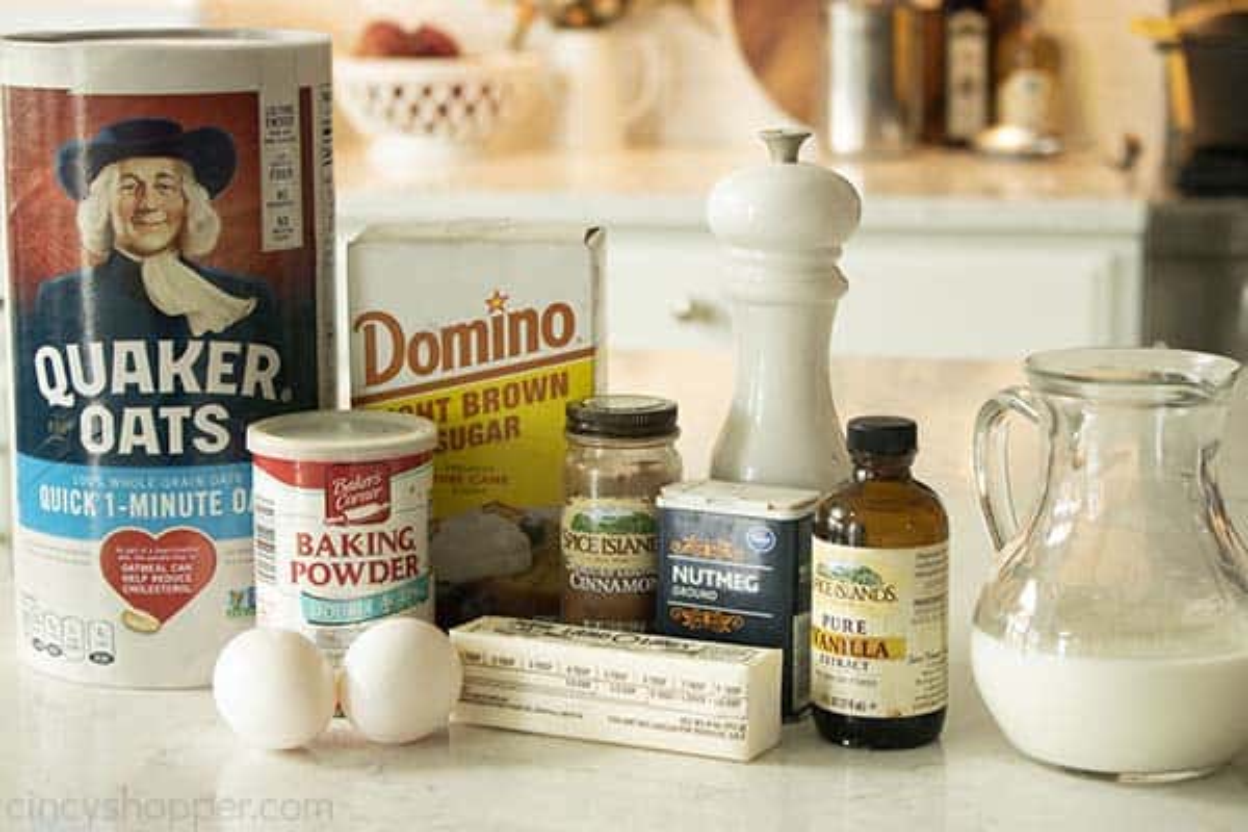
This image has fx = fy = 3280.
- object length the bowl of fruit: 0.21 meters
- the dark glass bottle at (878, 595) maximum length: 0.13 meters
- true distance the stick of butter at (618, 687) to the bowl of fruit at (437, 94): 2.06 meters
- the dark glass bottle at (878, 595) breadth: 0.05 meters
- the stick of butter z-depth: 1.28 meters
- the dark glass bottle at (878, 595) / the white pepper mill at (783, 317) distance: 0.15 meters
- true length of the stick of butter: 0.12 meters
